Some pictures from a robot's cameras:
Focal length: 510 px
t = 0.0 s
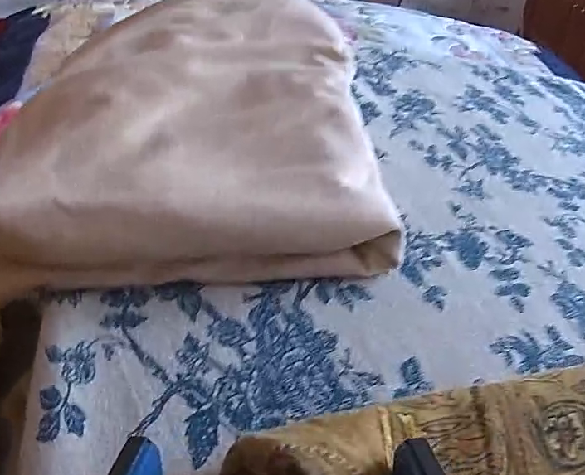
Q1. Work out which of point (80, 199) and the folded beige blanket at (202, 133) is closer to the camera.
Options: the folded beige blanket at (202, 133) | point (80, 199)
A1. point (80, 199)

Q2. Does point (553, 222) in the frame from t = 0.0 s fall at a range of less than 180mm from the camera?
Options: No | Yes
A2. No

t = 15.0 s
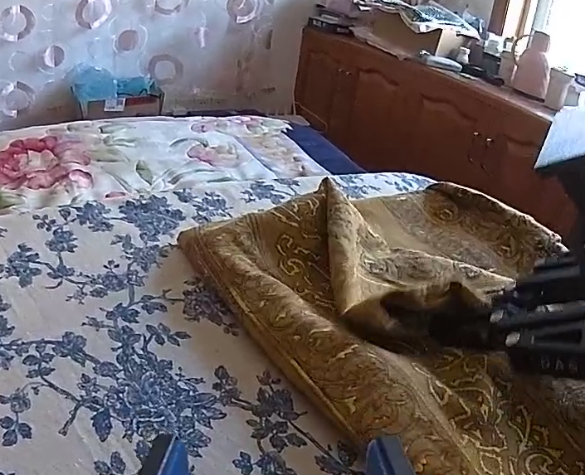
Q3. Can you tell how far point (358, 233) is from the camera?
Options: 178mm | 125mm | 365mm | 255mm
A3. 365mm

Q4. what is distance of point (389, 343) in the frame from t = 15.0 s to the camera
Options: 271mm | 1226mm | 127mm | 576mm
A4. 271mm

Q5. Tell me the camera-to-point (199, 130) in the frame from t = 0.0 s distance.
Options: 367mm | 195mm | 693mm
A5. 195mm

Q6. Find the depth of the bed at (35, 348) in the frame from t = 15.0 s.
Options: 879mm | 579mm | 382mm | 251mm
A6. 251mm

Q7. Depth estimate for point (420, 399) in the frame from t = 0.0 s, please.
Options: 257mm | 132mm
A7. 132mm

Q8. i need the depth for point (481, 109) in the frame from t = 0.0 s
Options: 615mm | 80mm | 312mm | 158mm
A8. 312mm

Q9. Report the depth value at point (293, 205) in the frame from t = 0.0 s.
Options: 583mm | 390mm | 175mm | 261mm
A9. 175mm

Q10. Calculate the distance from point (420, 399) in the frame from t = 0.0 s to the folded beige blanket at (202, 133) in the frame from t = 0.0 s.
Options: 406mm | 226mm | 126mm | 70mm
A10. 126mm

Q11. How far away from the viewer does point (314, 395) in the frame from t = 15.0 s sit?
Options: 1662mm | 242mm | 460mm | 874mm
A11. 242mm

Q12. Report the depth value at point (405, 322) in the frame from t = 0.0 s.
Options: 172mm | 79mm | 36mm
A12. 172mm

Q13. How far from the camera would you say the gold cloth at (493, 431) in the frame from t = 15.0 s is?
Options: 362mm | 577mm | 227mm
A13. 227mm

